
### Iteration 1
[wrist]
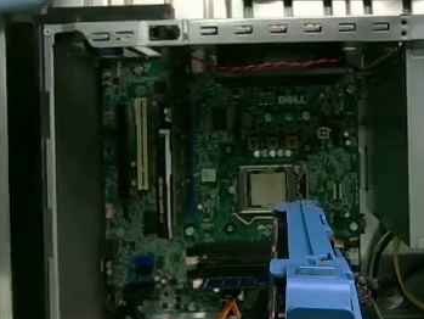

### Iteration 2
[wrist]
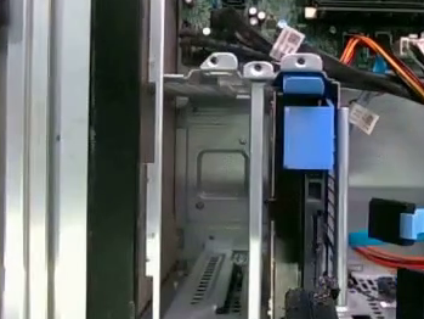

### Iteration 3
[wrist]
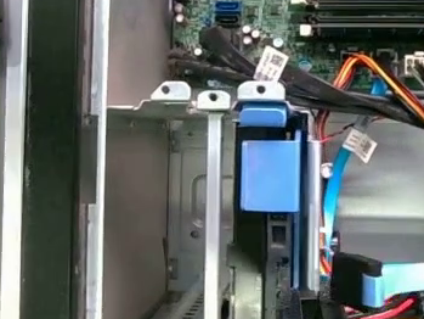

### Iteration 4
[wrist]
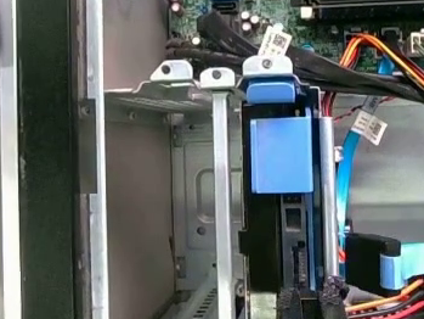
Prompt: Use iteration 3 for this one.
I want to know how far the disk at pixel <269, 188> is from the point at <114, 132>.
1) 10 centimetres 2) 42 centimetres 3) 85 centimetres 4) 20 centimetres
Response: 1

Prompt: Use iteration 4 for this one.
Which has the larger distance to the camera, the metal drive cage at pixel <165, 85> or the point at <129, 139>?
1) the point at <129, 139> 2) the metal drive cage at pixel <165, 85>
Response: 1

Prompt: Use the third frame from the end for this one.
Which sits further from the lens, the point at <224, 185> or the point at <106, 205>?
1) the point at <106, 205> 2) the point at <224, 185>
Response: 2

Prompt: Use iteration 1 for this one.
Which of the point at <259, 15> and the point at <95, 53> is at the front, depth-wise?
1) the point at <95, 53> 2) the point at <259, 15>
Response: 1

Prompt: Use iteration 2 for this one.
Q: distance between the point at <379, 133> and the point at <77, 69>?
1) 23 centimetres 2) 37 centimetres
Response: 1

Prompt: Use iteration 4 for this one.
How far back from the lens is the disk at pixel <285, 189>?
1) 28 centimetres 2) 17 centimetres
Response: 2

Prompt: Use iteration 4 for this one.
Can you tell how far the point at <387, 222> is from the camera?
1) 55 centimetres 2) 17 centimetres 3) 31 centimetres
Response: 3

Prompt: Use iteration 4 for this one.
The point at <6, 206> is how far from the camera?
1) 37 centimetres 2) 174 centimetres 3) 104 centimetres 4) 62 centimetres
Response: 1

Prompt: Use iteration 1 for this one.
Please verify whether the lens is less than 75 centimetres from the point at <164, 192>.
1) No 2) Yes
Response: 2

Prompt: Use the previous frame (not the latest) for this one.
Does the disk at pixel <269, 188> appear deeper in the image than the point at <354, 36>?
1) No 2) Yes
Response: 1

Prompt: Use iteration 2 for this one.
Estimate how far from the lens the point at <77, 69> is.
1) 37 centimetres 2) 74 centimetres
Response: 1

